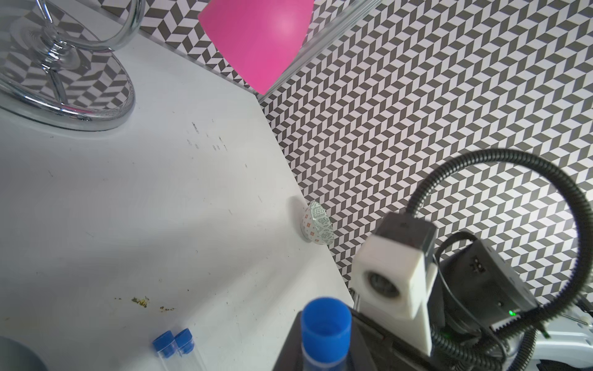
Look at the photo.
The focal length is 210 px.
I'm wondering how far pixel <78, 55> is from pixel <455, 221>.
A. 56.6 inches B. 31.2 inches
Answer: B
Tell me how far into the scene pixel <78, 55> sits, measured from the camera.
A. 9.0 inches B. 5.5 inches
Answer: A
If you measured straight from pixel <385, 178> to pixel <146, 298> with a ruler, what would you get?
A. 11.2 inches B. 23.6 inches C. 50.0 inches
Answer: B
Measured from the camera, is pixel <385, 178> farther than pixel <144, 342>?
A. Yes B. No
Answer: A
